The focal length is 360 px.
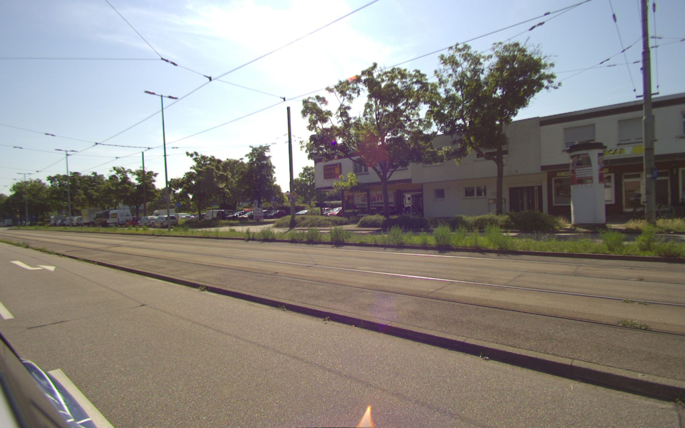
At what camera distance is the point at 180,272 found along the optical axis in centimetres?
952

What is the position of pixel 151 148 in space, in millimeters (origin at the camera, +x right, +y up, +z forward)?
(-11508, 3846, 22048)

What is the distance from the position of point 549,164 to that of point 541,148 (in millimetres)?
1246

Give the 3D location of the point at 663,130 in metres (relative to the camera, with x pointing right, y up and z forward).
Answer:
(18.80, 4.64, 20.52)

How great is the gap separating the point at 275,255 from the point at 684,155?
922 inches

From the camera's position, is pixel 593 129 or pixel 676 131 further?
pixel 593 129

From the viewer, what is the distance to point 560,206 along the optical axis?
25729 millimetres

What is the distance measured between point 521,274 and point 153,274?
28.9 feet

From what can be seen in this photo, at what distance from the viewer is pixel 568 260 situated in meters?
8.54

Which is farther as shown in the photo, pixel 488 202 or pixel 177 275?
pixel 488 202

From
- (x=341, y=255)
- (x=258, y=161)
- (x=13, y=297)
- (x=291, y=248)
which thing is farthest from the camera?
(x=258, y=161)

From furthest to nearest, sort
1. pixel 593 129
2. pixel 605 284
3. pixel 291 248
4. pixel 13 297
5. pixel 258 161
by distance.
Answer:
pixel 258 161, pixel 593 129, pixel 291 248, pixel 13 297, pixel 605 284

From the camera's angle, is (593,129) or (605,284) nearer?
(605,284)

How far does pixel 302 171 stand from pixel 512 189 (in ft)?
143

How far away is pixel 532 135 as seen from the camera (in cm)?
2488

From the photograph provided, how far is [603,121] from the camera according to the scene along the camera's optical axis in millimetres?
22312

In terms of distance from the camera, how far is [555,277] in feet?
22.2

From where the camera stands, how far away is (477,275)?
7338mm

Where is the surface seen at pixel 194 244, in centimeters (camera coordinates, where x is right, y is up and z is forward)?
(-730, -158, 1829)

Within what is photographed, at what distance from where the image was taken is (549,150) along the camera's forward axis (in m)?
24.3

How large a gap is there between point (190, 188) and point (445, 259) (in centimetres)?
3969

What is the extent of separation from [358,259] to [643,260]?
677 cm

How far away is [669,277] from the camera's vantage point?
6390 mm
